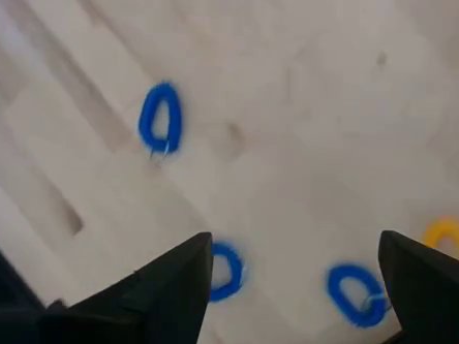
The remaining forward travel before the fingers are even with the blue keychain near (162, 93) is 0.20 metres.
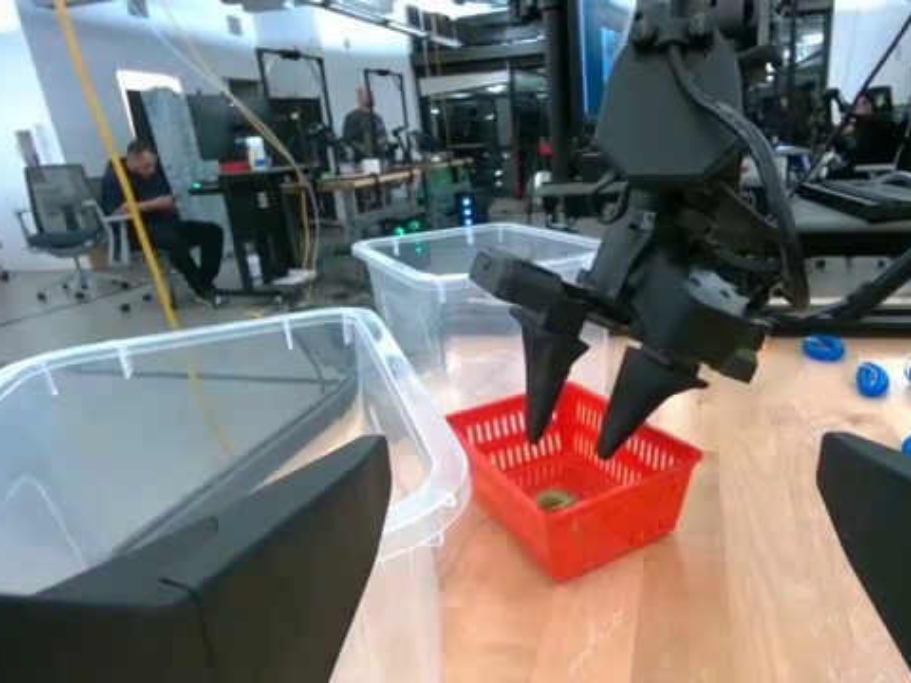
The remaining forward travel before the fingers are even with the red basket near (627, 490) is 0.19 metres.
